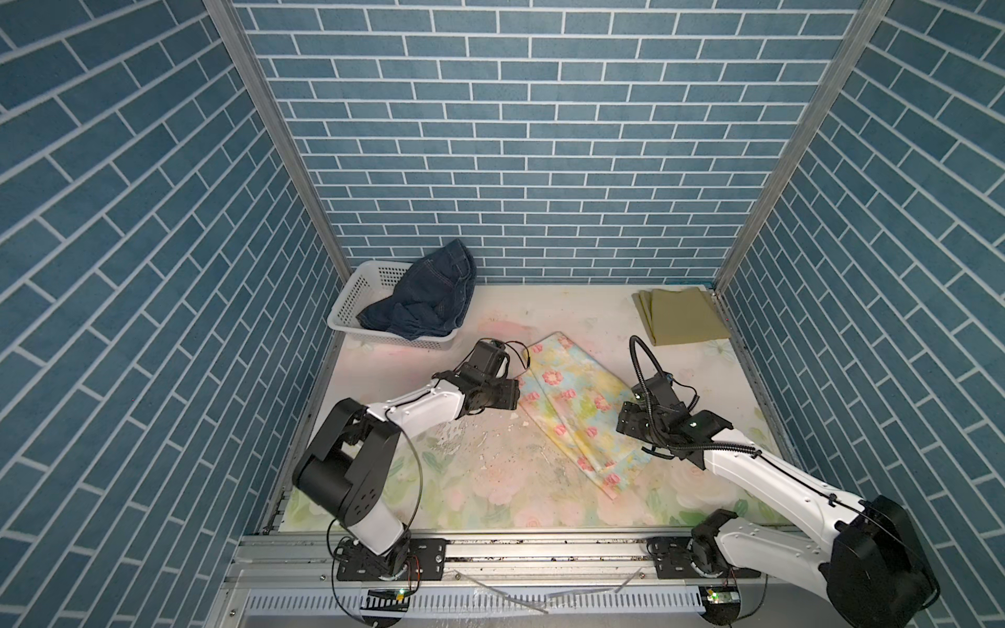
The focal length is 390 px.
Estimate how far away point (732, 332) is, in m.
1.20
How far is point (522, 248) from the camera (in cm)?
117.2
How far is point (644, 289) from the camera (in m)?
1.22
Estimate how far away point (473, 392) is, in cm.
67.1
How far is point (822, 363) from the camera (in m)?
0.86
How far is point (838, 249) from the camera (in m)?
0.81
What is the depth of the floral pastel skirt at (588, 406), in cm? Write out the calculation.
Physical size ≈ 41.5 cm
Endpoints: (533, 343), (643, 470)
Apparent size = sqrt((643 - 533)^2 + (470 - 343)^2) = 168 px
Distance = focal length * physical size / apparent size = 390 * 41.5 / 168 = 96.3 cm
